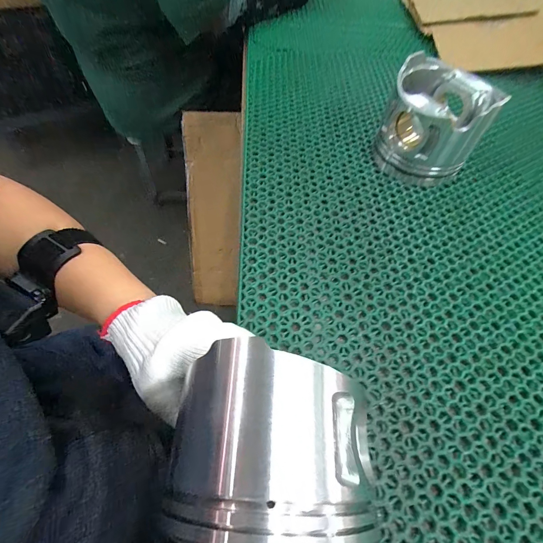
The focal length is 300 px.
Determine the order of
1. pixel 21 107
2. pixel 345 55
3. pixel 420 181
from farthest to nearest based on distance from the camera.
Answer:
pixel 21 107 > pixel 345 55 > pixel 420 181

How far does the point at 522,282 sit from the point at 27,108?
1.400 metres

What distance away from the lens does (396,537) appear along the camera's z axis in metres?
0.202

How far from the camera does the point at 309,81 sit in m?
0.477

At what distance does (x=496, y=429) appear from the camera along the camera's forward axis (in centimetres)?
23.7

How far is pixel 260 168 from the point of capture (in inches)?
14.76

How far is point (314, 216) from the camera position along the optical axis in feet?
1.125

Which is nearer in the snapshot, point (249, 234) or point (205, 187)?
point (249, 234)

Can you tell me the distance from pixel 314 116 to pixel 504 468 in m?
0.444

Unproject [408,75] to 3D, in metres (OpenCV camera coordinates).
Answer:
(0.155, -0.222, 0.340)

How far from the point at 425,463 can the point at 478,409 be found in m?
0.065

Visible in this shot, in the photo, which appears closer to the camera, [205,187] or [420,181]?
[420,181]

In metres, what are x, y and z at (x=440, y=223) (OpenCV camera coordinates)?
(0.191, -0.054, 0.340)

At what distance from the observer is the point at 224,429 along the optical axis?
5.98 inches

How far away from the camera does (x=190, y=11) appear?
0.501 metres

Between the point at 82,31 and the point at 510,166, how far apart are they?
2.701 feet

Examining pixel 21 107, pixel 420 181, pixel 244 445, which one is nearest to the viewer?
pixel 244 445

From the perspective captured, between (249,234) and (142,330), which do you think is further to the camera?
(249,234)

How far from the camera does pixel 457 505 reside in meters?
0.212

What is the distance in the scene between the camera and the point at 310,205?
0.350 metres

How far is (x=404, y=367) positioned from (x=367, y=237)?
139mm

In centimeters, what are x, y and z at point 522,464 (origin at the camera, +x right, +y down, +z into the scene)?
(18.8, 14.5, 22.5)

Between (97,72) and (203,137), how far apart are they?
286mm
